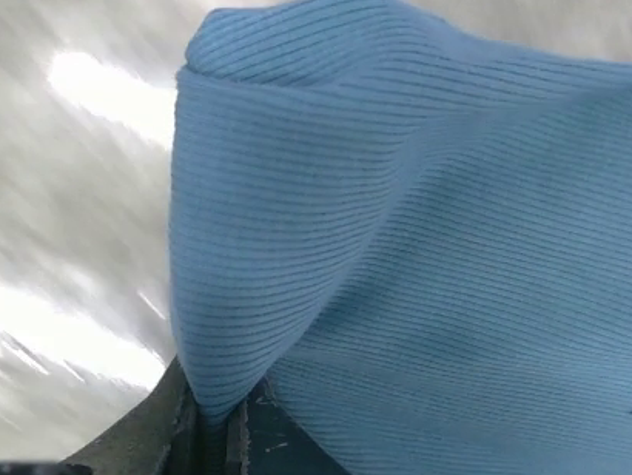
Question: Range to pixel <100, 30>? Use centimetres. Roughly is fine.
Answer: 16

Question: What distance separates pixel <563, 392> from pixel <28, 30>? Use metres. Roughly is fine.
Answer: 0.18

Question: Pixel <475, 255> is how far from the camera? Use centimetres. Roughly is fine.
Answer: 16

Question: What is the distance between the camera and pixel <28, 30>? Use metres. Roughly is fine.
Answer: 0.16

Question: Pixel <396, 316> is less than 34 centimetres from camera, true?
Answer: Yes

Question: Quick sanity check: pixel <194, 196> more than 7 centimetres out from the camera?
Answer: Yes

